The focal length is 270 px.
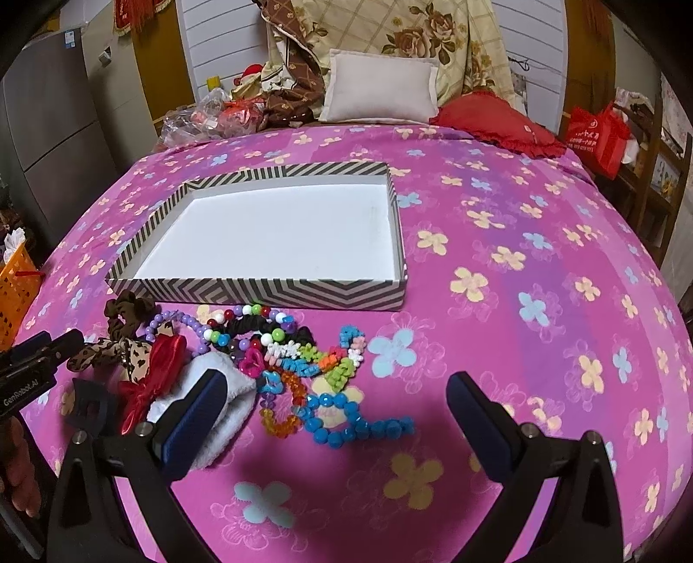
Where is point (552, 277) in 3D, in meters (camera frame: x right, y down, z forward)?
(0.239, -0.020, 0.218)

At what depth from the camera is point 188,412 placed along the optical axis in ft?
0.241

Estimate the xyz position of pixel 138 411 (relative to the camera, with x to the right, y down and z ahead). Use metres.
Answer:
(-0.144, 0.084, 0.141)

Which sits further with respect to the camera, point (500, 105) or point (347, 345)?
point (500, 105)

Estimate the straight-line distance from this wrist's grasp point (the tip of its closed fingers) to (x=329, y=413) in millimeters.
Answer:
54

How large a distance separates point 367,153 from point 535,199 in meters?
0.314

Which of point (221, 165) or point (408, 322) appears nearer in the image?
point (408, 322)

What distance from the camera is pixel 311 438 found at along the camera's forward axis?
0.153 metres

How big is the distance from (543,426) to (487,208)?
0.925 ft

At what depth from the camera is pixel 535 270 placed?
227 millimetres

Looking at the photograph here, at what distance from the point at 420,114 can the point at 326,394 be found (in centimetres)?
88.7

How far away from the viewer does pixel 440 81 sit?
691 mm

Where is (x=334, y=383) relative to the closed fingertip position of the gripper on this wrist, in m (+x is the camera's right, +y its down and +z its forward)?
(-0.001, 0.020, 0.037)

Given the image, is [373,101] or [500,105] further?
[373,101]

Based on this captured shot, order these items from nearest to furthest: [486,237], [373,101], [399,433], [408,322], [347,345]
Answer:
[399,433]
[347,345]
[408,322]
[486,237]
[373,101]

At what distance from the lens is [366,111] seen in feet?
2.361

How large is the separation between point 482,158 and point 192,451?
603 mm

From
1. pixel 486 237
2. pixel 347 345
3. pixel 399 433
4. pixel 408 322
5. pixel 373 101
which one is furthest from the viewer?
pixel 373 101

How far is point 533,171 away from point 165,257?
0.686 meters

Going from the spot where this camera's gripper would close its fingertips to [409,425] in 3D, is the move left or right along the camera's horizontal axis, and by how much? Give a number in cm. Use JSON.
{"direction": "right", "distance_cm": 4.6}

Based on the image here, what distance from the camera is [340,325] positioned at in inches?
8.18

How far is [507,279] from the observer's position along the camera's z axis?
0.731ft

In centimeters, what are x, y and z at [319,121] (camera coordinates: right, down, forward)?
(-5.2, -60.6, 77.1)

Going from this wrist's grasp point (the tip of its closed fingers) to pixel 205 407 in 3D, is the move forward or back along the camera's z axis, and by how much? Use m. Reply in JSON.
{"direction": "back", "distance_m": 0.045}

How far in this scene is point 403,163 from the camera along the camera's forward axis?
0.408 meters

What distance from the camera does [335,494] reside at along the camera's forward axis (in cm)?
12.8

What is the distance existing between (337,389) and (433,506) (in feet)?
0.337
